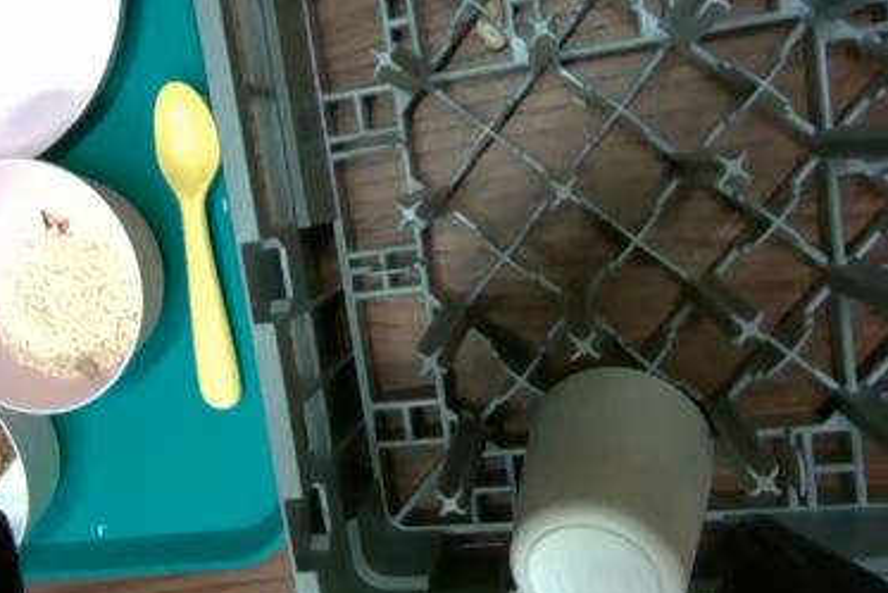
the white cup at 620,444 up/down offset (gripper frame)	Down 10 centimeters
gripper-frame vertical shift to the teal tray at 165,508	Down 22 centimeters
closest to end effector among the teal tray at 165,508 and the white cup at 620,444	The white cup
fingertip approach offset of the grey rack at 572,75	26 centimeters
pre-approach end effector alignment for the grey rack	Right 8 centimeters / up 1 centimeter
